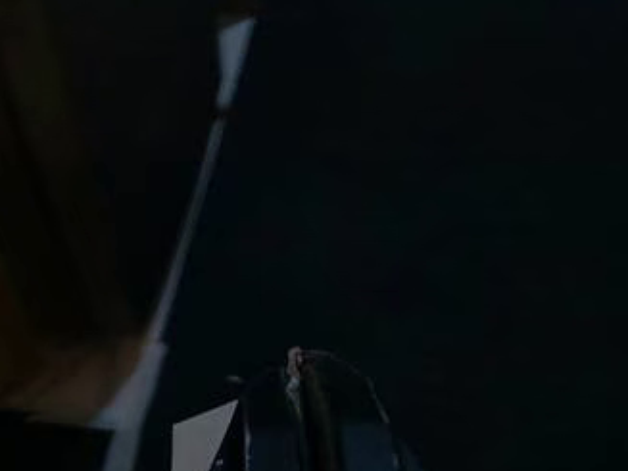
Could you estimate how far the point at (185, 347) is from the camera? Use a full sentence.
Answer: From the lens, the point at (185, 347) is about 90 centimeters away.
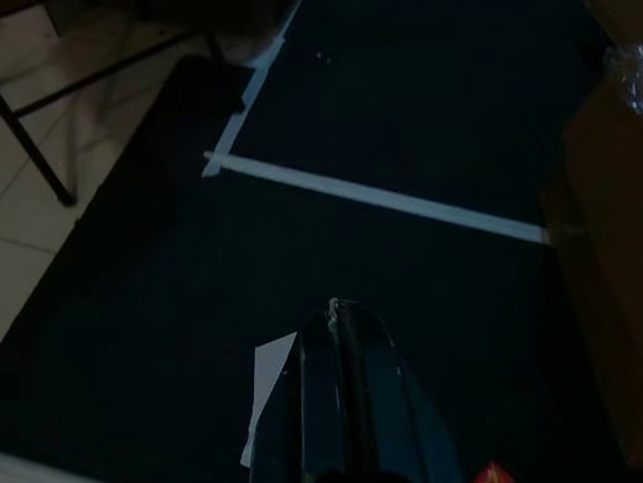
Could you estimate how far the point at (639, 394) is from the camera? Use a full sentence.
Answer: From the lens, the point at (639, 394) is about 66 centimeters away.
